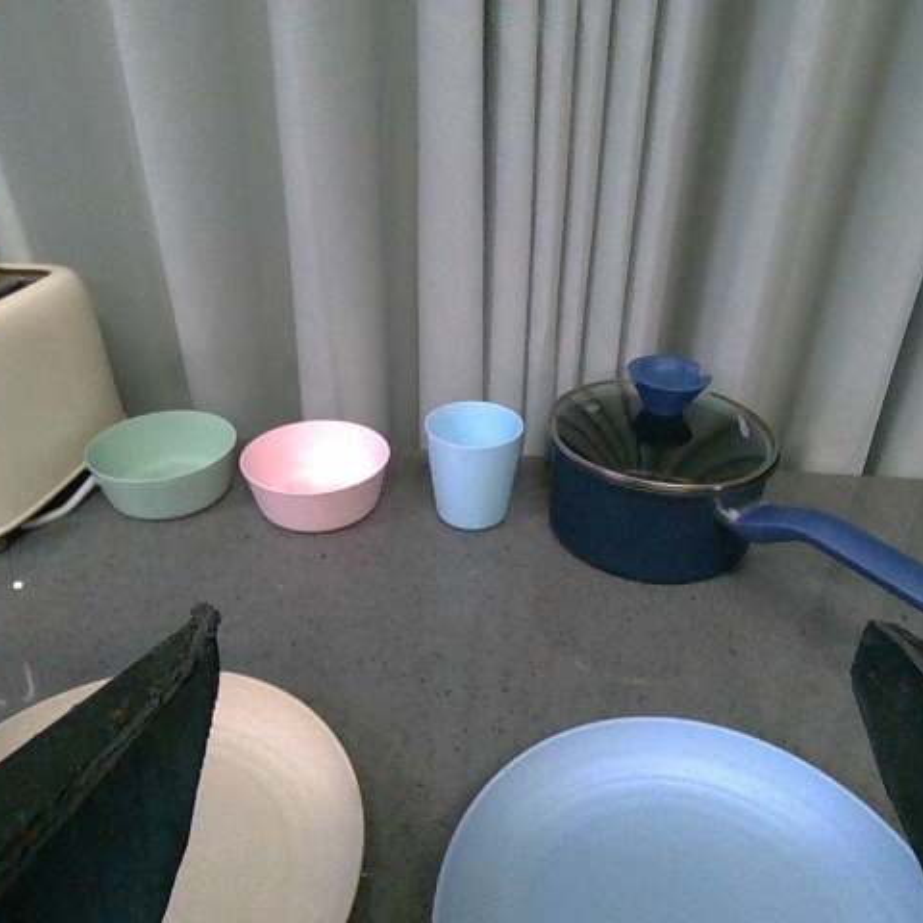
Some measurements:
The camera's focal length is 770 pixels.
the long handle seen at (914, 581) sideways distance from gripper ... 23.7 centimeters to the right
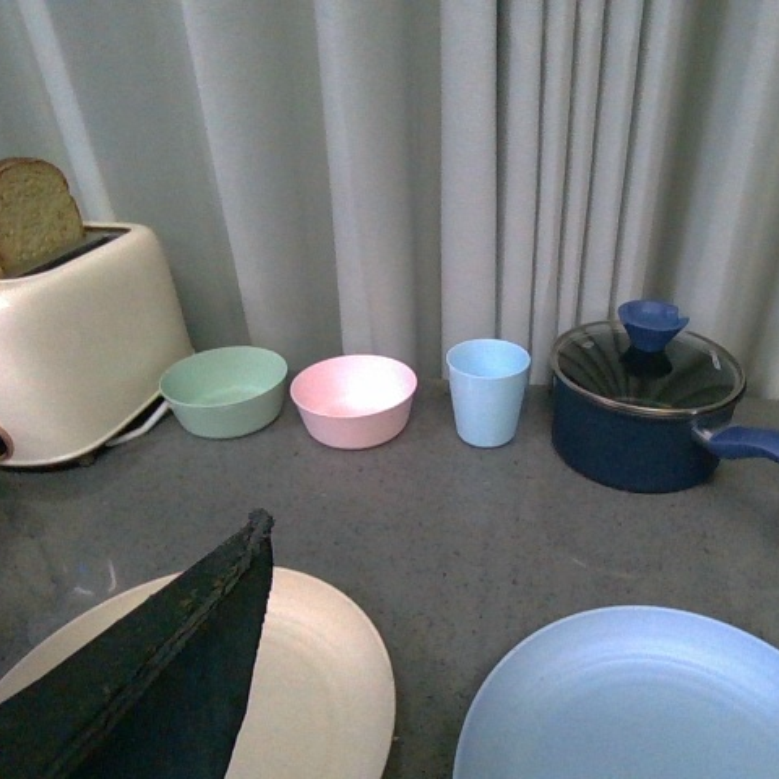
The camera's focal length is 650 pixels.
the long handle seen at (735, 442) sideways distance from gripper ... 18.5 centimeters to the right
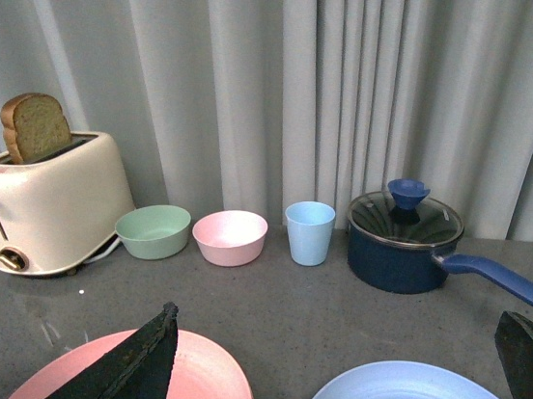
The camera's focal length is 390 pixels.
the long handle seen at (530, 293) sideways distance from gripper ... 24.0 centimeters to the right
